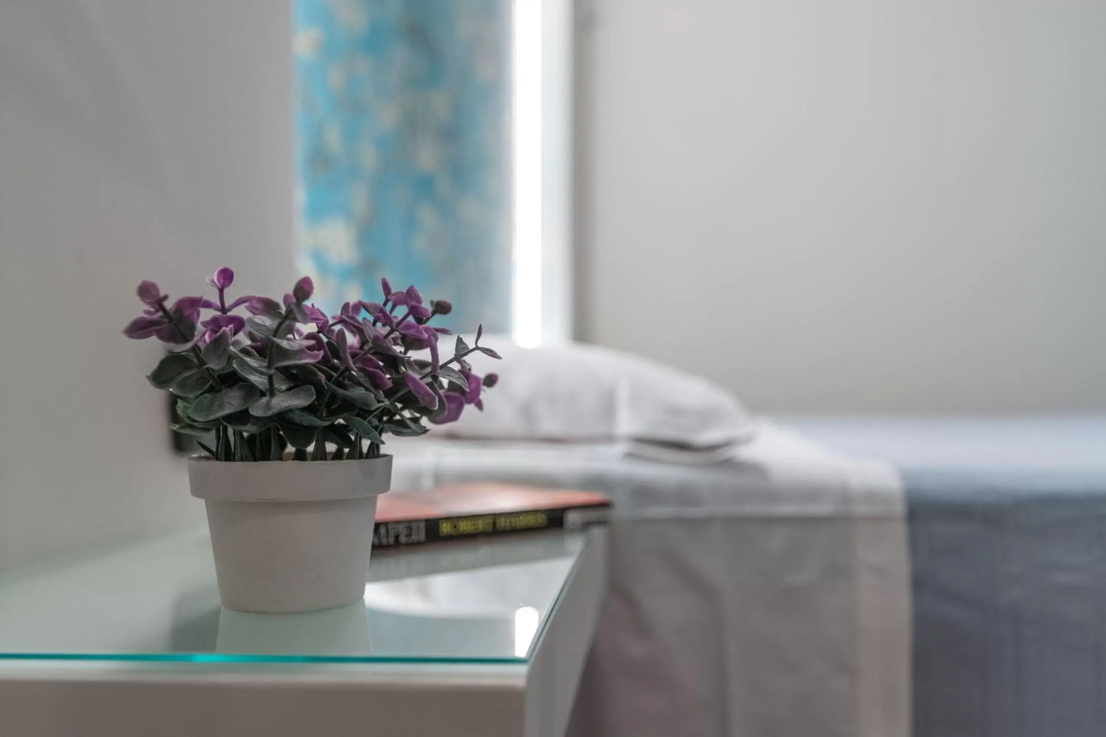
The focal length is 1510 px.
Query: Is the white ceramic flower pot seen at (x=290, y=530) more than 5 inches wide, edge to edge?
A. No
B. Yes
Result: A. No
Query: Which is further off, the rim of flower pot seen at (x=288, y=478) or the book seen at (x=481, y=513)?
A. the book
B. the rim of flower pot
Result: A. the book
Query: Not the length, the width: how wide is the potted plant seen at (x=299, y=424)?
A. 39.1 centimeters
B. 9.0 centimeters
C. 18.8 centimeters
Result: C. 18.8 centimeters
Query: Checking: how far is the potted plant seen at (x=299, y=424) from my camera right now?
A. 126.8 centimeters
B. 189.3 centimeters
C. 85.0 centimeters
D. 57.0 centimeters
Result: C. 85.0 centimeters
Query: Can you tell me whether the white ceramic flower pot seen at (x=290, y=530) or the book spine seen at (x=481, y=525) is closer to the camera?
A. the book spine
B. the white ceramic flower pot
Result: B. the white ceramic flower pot
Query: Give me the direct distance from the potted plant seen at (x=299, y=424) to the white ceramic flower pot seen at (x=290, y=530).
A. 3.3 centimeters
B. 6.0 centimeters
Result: B. 6.0 centimeters
